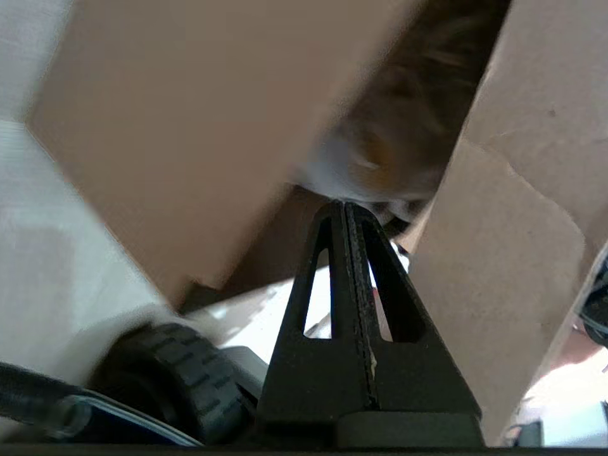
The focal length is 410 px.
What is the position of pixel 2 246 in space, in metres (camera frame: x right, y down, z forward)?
(-0.171, 0.010, 0.232)

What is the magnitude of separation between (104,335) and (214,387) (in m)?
0.106

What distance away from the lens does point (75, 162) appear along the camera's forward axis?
17.8cm

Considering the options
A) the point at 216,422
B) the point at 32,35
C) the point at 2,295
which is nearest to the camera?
the point at 32,35

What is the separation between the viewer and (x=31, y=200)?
226 millimetres

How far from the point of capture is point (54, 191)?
0.235 meters

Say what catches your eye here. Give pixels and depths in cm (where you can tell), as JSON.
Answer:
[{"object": "base wheel", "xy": [174, 373], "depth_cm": 34.6}, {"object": "white shoe", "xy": [358, 161]}]

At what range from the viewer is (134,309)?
14.20 inches

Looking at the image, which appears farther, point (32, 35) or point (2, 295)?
point (2, 295)

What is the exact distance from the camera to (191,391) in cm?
34.9

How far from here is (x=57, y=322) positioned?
30.2cm

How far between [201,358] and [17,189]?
21.6 centimetres

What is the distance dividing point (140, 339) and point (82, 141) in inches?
9.51

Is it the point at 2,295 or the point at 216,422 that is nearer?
the point at 2,295

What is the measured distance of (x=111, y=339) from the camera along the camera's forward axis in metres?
0.364

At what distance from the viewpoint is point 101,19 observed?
167mm

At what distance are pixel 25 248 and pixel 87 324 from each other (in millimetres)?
106

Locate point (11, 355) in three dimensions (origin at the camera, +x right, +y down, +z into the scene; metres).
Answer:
(-0.207, 0.090, 0.287)
